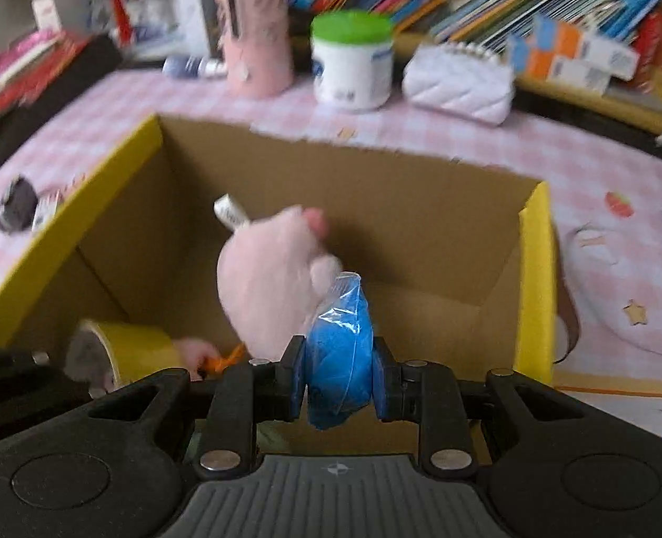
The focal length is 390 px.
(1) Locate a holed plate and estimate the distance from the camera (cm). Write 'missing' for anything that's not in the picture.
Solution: missing
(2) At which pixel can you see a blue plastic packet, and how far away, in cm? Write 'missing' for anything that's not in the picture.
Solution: (340, 349), 11.9cm
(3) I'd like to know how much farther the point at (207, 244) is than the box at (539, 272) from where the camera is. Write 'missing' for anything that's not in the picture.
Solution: 15.6cm
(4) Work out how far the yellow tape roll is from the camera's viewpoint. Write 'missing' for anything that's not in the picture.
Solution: 17.3cm
